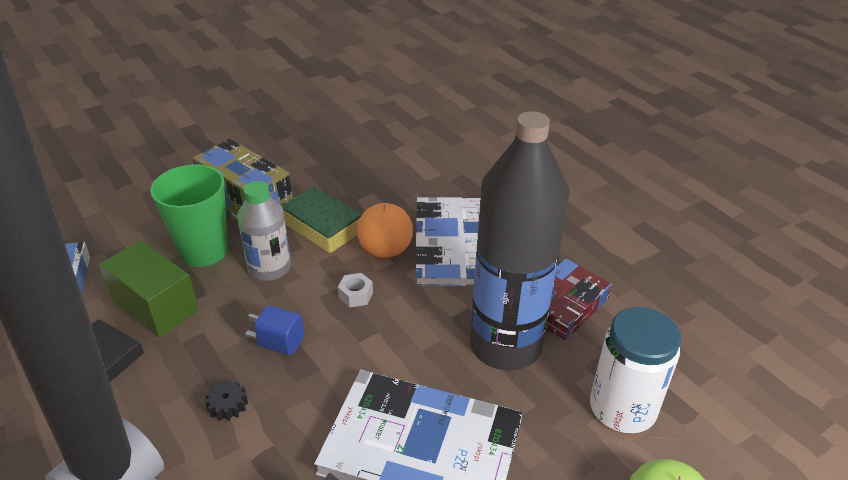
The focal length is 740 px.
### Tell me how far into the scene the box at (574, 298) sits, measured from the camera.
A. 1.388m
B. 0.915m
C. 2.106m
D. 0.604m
B. 0.915m

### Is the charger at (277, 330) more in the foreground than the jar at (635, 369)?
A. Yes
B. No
B. No

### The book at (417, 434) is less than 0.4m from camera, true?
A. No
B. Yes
A. No

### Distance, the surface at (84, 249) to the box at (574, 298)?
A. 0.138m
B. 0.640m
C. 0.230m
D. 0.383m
B. 0.640m

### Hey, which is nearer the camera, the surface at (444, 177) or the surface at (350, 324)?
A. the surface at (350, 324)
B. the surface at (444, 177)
A. the surface at (350, 324)

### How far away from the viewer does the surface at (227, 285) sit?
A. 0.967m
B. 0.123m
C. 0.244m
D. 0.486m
A. 0.967m

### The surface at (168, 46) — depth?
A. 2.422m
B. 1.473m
B. 1.473m

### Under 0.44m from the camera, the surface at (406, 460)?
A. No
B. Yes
A. No

